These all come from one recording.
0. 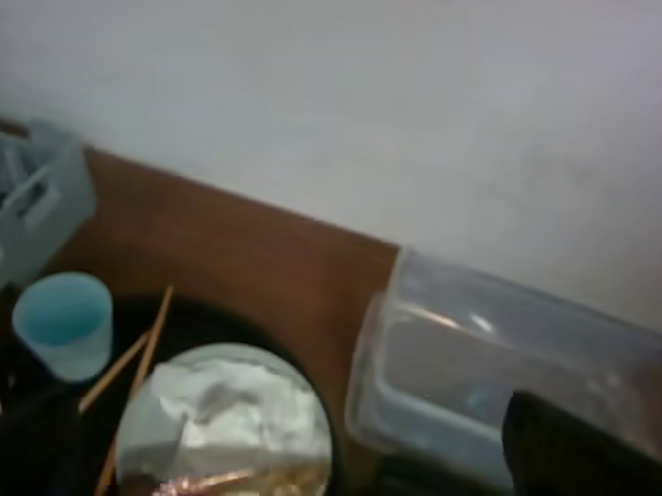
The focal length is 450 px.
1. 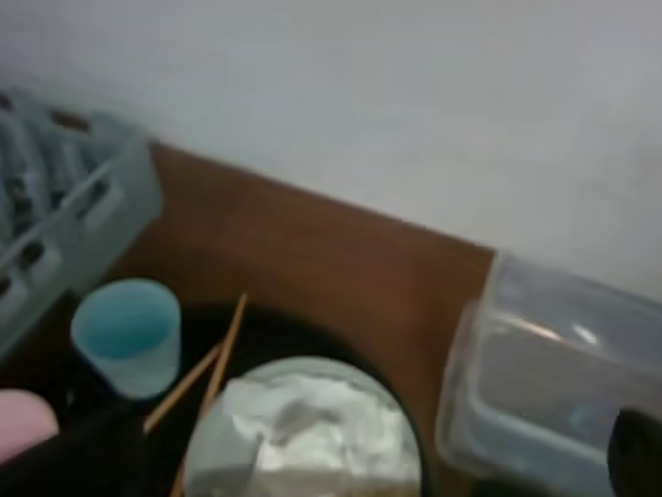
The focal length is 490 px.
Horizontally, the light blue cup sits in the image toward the left.
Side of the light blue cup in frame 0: left.
